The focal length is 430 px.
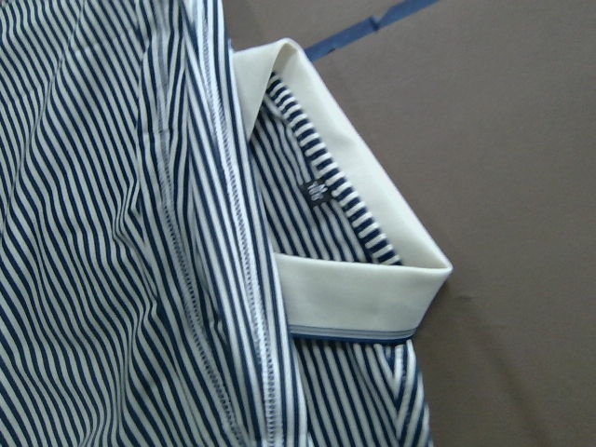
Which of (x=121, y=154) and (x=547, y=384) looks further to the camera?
(x=121, y=154)

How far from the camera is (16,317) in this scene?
267 mm

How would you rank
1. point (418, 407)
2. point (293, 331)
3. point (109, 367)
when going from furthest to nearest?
point (109, 367)
point (293, 331)
point (418, 407)

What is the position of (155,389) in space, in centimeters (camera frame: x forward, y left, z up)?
(24.1, 8.0, -9.4)

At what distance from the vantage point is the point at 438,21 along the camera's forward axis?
24.9 cm

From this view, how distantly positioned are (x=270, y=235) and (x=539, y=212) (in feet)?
0.471

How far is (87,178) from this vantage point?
27.1 cm

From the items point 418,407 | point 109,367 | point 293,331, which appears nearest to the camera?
point 418,407

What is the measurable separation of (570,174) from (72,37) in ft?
1.043

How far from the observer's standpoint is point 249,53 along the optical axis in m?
0.259

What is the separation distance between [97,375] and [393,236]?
19.0cm

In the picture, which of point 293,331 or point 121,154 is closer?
point 293,331

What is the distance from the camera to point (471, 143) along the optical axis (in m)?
0.236

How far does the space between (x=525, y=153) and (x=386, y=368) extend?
0.443ft

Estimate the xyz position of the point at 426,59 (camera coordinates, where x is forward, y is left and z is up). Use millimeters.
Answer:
(247, -73, 94)

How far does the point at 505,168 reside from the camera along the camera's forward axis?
0.756 ft

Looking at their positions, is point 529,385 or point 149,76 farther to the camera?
point 149,76

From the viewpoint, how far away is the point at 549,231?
0.728 feet

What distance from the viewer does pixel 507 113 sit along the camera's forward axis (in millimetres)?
234

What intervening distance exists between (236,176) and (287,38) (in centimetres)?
9.4

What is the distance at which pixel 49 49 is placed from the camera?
0.968ft

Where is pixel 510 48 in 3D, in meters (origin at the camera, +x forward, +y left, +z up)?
(0.239, -0.118, 0.096)

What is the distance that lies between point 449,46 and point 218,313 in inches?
7.76
